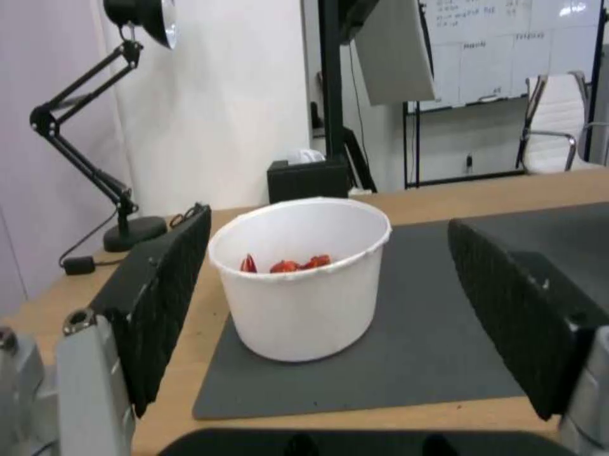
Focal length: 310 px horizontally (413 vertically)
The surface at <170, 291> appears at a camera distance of 3.7 in.
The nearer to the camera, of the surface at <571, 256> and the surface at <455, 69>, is the surface at <571, 256>.
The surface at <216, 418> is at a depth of 11.8 in.
